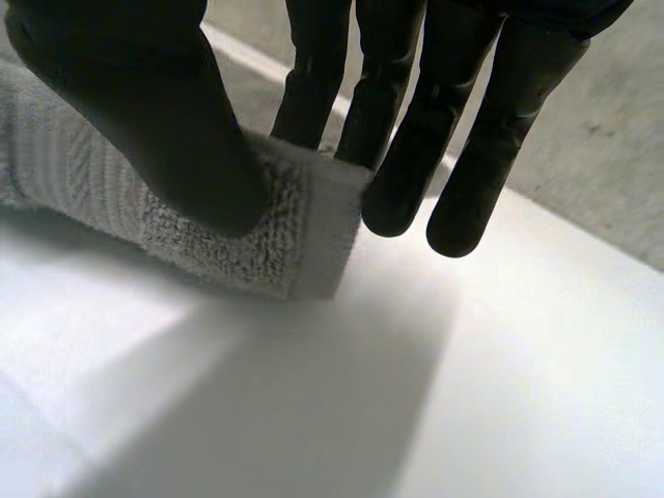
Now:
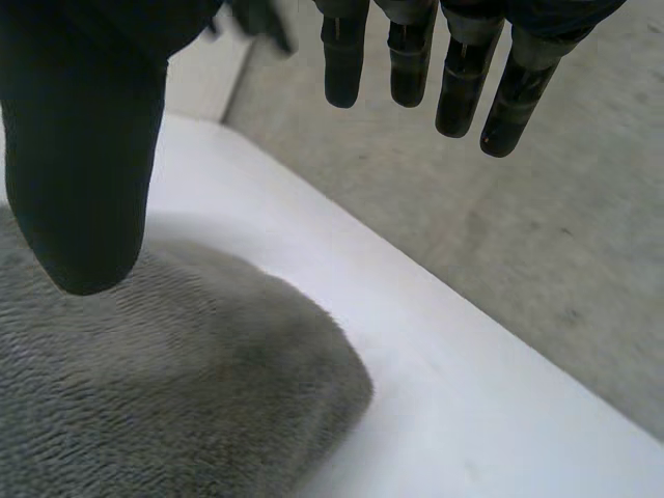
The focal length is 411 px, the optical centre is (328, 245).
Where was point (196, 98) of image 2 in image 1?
out of view
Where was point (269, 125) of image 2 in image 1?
out of view
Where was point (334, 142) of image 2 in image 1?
out of view
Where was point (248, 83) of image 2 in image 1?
out of view
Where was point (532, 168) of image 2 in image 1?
out of view
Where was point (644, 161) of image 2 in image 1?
out of view
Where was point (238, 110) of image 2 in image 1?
out of view
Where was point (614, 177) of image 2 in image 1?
out of view
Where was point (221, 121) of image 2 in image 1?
out of view
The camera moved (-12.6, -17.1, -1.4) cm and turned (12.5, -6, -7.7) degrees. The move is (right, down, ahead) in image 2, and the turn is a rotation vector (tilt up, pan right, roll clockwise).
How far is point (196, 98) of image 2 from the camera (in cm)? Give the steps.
Match in image 1: out of view, so can't triangulate
Depth by eye ≈ 83.2 cm
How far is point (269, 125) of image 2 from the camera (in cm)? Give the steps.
Match in image 1: out of view, so can't triangulate
Depth by eye ≈ 85.4 cm
